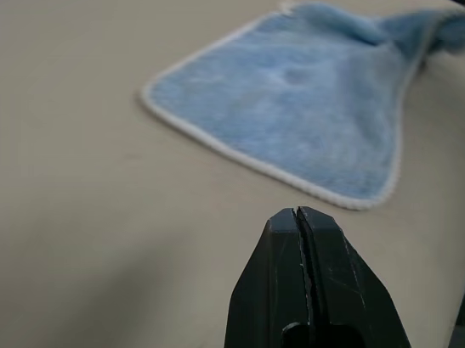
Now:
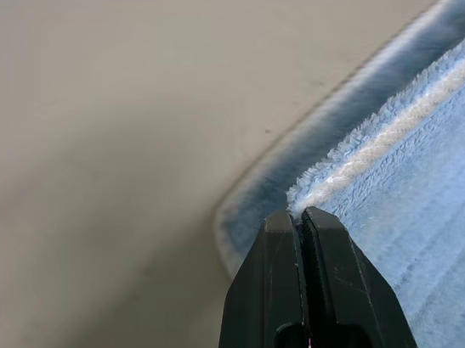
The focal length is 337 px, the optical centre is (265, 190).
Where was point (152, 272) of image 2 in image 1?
out of view
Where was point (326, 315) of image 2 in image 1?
on the gripper
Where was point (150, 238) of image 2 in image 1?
out of view
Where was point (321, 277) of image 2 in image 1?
on the gripper
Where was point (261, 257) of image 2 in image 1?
on the gripper
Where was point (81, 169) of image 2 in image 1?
out of view
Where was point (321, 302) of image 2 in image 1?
on the gripper
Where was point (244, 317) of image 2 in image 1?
on the gripper
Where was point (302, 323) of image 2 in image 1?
on the gripper
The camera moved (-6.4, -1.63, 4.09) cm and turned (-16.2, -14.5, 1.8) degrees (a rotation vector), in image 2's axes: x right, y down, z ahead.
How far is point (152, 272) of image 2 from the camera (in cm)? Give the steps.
In image 1: out of view, so can't triangulate
Depth by eye: about 14.2 cm
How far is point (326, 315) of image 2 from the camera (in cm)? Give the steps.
In image 1: it moves with the camera, so can't triangulate
Depth by eye: about 6.1 cm
